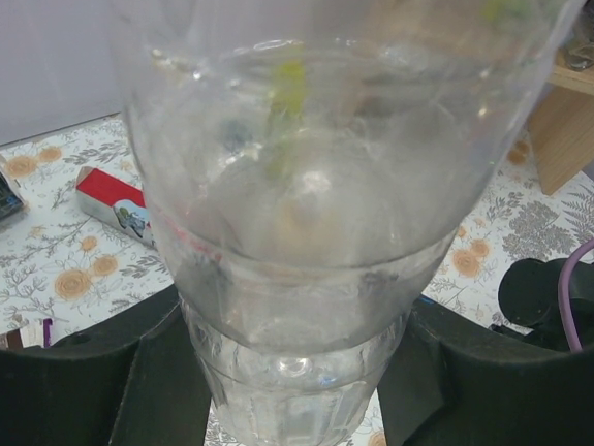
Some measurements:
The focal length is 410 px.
> what is distance of pixel 143,279 to the camera
(in inches)
19.9 inches.
> I'd like to know the distance between pixel 58,174 and pixel 20,169. (in inches)
2.0 inches.
> How far is pixel 414,425 from me, looking through this camera? (in inches)
3.2 inches.
> What's the range from the camera to pixel 537,290? (in inches)
13.0 inches.
> Distance between pixel 143,279 and pixel 73,347 please
(in inches)
18.2 inches.
> Please tell me the depth of pixel 73,347 as seen from the camera. (in inches)
2.7 inches.
> Give the depth of pixel 58,174 relative to the camera. (in inches)
22.1 inches.
> i need the depth for pixel 20,169
(in inches)
21.8 inches.
